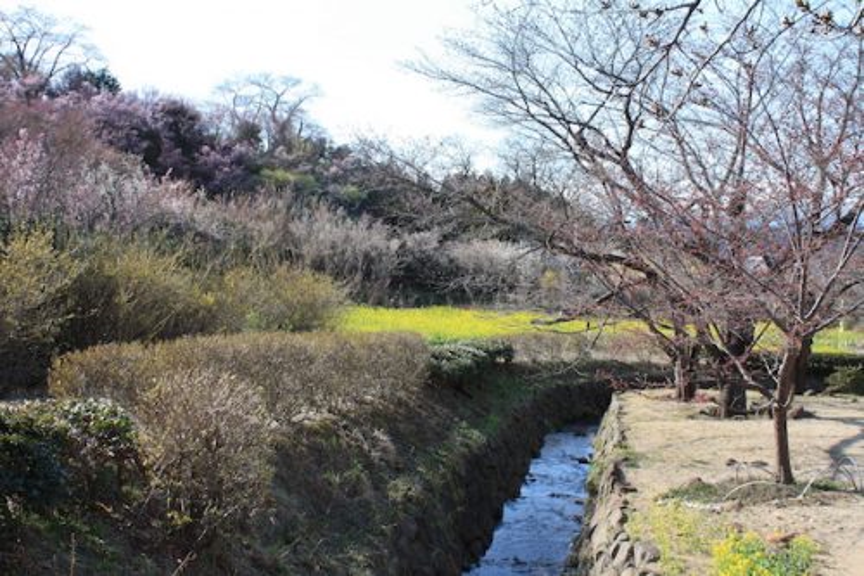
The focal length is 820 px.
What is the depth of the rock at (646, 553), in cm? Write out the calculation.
Edge pixels: (634, 553), (659, 553)
Real span ≈ 18.5 cm
Span in pixels = 659 − 634 = 25 px
Distance from the camera = focal length × real span ÷ span in pixels = 820 × 18.5 ÷ 25 = 606.8 cm
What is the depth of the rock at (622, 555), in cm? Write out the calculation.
Edge pixels: (629, 540), (617, 567)
Real span ≈ 22.2 cm
Span in pixels = √((629 − 617)² + (567 − 540)²) = 30 px
Distance from the camera = focal length × real span ÷ span in pixels = 820 × 22.2 ÷ 30 = 606.8 cm
